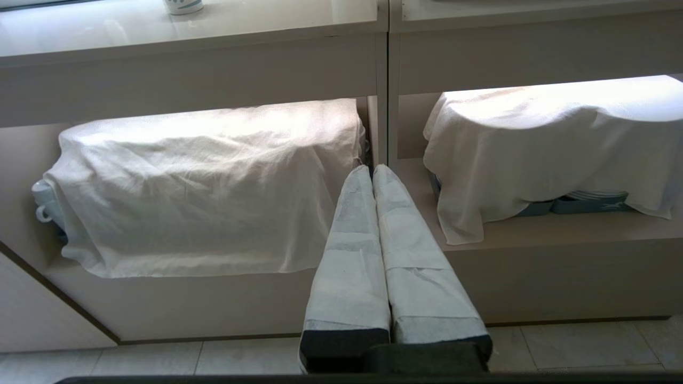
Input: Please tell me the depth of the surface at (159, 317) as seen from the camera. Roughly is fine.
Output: 0.98 m
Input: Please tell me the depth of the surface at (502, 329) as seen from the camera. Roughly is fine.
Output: 1.05 m
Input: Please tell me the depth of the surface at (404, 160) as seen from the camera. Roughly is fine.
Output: 1.01 m
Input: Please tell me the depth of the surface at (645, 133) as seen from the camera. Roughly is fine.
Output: 0.67 m
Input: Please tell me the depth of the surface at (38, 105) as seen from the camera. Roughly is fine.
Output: 0.52 m
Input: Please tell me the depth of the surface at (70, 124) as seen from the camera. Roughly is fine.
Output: 0.89 m
